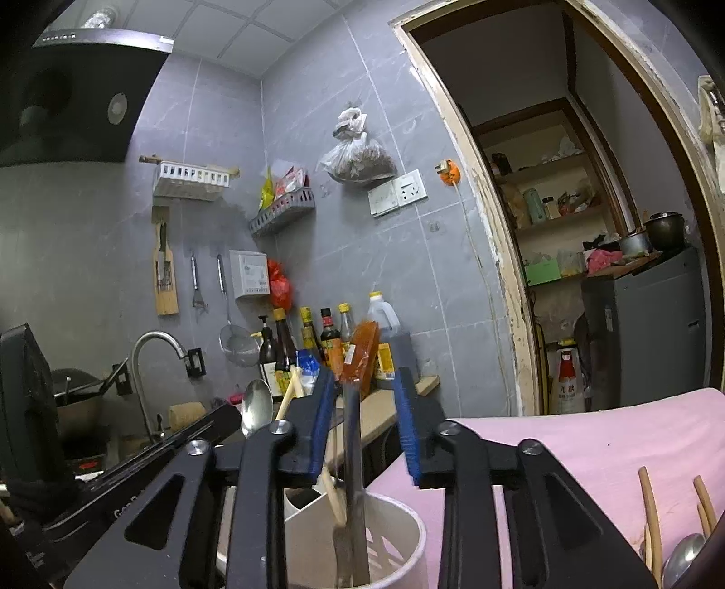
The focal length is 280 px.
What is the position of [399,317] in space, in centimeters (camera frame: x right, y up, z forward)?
(10.8, -4.1, 75.0)

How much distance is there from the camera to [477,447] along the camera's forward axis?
0.065 meters

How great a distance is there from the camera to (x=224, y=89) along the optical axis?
36.01 inches

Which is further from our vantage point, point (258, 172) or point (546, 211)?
point (546, 211)

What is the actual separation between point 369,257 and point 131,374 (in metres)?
0.732

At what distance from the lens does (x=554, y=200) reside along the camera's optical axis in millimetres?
1456

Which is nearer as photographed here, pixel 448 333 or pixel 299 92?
pixel 448 333

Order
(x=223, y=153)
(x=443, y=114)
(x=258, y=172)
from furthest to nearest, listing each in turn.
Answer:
(x=258, y=172), (x=223, y=153), (x=443, y=114)

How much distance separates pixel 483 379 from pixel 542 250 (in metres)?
1.421

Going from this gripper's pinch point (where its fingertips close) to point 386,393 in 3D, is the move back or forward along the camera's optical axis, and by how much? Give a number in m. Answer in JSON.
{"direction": "forward", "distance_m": 0.521}

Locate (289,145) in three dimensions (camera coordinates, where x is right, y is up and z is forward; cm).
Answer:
(-28.1, 63.1, 96.7)

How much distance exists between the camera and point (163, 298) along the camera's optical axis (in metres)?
0.654

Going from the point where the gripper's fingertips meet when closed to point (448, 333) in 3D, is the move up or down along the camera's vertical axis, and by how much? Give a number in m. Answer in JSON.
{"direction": "down", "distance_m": 0.040}

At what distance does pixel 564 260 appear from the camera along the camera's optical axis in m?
1.446

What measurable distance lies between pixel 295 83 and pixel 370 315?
3.571 ft

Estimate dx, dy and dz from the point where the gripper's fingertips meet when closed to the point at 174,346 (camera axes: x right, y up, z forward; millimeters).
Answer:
(-384, -54, 349)

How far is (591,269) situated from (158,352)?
6.514 feet

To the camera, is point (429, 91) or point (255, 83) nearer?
point (429, 91)

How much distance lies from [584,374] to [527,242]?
94.6 centimetres

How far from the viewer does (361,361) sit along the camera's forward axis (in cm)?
66.4

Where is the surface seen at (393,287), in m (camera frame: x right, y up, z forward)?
(0.091, 0.040, 0.754)

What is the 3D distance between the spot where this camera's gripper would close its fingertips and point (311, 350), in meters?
0.691

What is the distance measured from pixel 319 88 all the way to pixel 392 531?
4.044 ft

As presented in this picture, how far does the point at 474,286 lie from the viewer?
629 mm

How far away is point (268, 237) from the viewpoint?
1.014 meters

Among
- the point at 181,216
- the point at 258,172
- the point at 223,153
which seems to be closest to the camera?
the point at 181,216

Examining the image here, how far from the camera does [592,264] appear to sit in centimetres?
116.2
